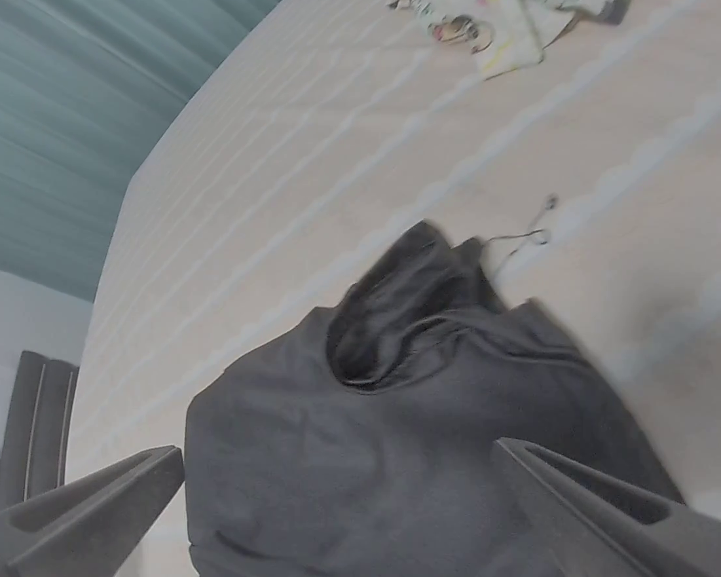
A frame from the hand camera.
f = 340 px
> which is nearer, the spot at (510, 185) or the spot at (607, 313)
the spot at (607, 313)
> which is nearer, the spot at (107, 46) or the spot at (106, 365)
the spot at (106, 365)
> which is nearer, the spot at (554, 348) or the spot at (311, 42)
the spot at (554, 348)
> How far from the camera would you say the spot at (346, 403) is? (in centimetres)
approximately 18.7 cm
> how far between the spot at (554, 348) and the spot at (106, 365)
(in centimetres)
approximately 70.8 cm
